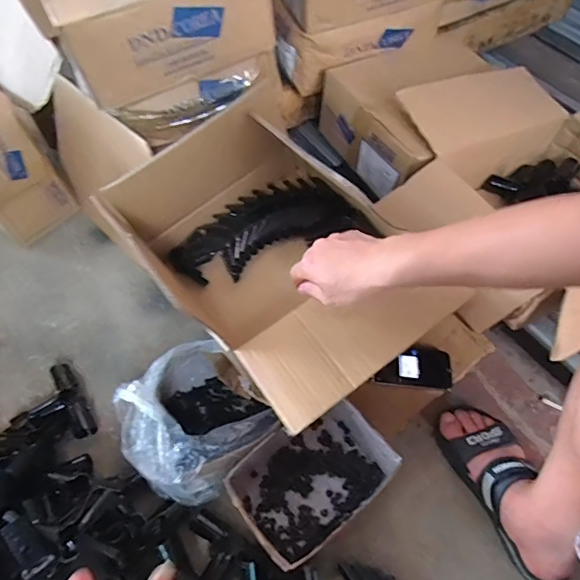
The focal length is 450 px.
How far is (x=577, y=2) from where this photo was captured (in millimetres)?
1410

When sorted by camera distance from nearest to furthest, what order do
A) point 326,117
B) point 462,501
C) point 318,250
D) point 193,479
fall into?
point 318,250 → point 193,479 → point 462,501 → point 326,117

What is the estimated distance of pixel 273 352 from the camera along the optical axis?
23.33 inches

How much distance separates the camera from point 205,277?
0.758 metres

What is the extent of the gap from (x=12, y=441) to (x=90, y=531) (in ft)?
0.730

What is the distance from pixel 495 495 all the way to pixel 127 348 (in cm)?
62.9

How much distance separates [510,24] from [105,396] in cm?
126.9

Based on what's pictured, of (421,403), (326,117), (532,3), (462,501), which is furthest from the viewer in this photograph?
(532,3)

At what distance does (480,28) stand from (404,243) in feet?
3.064

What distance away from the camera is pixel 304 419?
557 millimetres

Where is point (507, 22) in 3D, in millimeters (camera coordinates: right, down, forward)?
(543, -668, 1120)

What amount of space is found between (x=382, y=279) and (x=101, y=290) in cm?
62.2

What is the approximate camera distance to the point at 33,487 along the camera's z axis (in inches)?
25.65

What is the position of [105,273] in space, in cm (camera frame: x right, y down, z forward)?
(-36.6, -3.3, 89.1)

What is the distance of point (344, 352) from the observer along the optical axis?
584 millimetres

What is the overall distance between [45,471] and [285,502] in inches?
14.20

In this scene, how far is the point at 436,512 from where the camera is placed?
661mm

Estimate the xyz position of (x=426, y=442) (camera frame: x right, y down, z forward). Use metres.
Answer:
(0.219, 0.244, 0.721)

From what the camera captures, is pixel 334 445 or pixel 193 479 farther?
pixel 334 445

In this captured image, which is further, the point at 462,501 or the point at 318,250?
the point at 462,501

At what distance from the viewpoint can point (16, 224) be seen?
0.889 meters

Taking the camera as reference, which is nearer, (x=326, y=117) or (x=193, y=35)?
(x=193, y=35)

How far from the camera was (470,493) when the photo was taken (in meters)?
0.672
